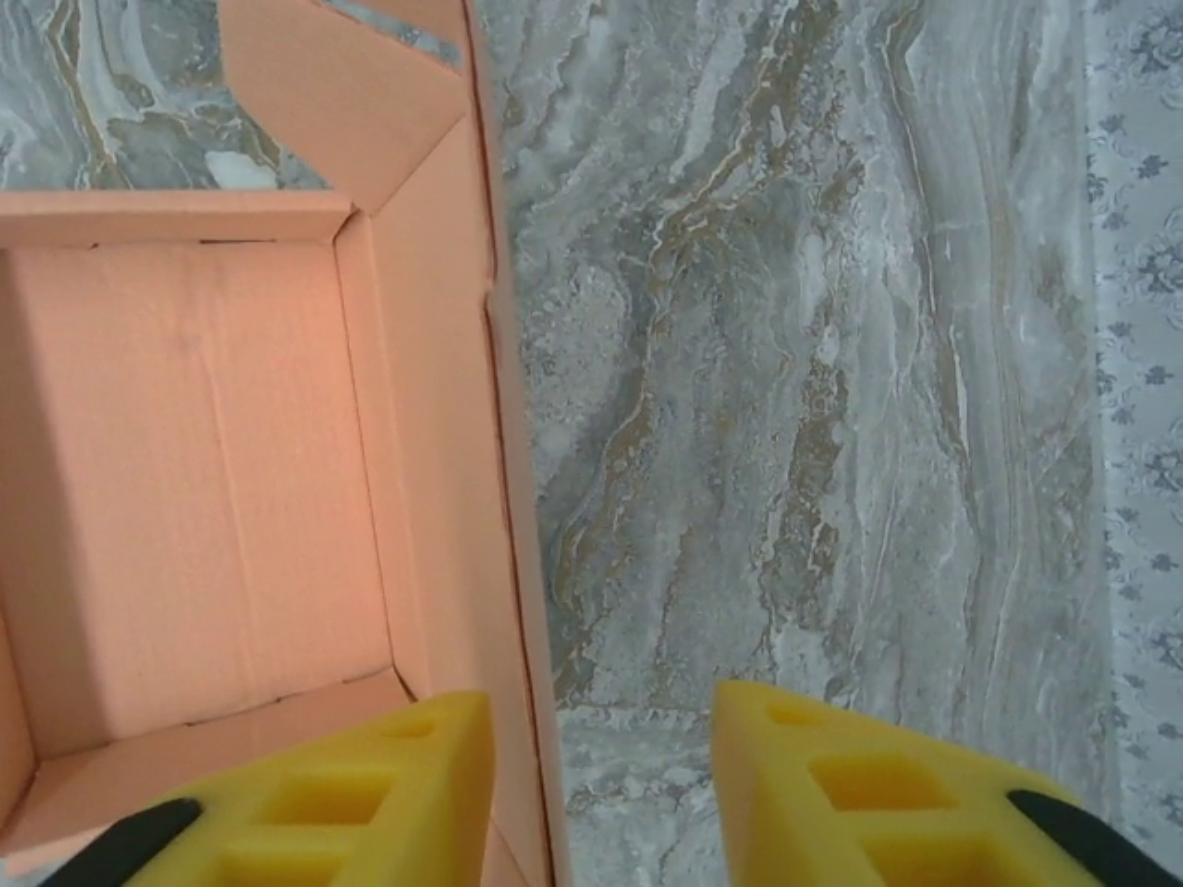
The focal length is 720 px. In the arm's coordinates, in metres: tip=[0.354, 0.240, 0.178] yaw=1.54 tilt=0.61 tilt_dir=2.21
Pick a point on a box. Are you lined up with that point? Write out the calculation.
Box: at (268, 536)
Where the gripper would land, going straight down: (368, 527)
Error right in the picture ≈ -0.028 m
Error up in the picture ≈ -0.002 m
Picture right, in the arm's axes = (cos(yaw), sin(yaw)) = (cos(1.54), sin(1.54)) = (0.031, 1.000)
Picture up, in the arm's axes = (-sin(yaw), cos(yaw)) = (-1.000, 0.031)
Move = error right · picture right + error up · picture up = -0.028 · (0.031, 1.000) + (-0.002) · (-1.000, 0.031) = (0.001, -0.028) m
Target = tip + move = (0.354, 0.240) + (0.001, -0.028) = (0.355, 0.212) m
Distance to move = √(0.001² + (-0.028)²) = 0.028 m
Lined up (within 0.02 m)? 0.028 ≥ 0.02, so no
